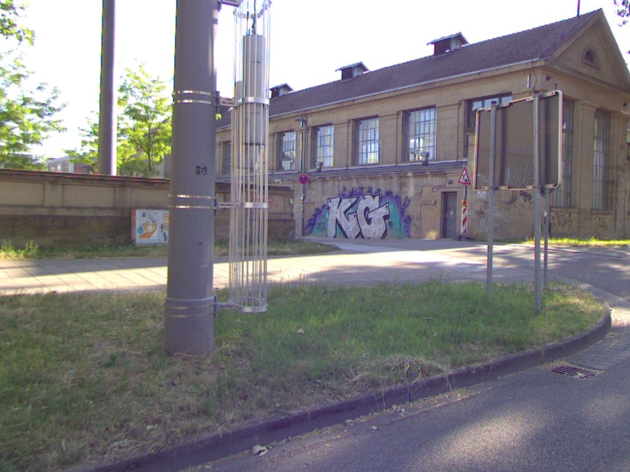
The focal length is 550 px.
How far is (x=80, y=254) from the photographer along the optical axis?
1130 centimetres

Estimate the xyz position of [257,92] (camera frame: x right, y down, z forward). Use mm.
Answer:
(-532, -1286, 5081)

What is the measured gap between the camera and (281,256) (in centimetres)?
1205

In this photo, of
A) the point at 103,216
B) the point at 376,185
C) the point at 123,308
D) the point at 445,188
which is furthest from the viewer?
the point at 376,185

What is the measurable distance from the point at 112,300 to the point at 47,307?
2.37 ft

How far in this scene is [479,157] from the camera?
27.1 ft

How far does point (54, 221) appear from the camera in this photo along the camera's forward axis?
12526 millimetres

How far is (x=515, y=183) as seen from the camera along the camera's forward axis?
24.9 ft

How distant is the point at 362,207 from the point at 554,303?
20.2m

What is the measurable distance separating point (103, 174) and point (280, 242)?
182 inches

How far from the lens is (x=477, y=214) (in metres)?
21.8

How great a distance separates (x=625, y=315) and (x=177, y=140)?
6.80 meters

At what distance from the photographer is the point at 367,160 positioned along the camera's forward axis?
34.1 m

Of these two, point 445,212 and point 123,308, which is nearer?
point 123,308

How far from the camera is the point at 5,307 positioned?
21.4ft

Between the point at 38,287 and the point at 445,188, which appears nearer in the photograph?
the point at 38,287

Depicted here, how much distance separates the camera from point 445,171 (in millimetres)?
23280

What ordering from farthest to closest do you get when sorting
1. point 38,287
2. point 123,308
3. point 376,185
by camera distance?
point 376,185
point 38,287
point 123,308

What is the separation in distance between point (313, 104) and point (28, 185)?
87.3ft

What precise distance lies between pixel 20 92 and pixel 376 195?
1547cm

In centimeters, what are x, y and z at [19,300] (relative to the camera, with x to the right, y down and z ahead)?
(-359, 76, 691)

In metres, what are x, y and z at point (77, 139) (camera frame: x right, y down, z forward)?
(-11.25, -4.46, 26.59)

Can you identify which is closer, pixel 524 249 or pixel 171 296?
pixel 171 296
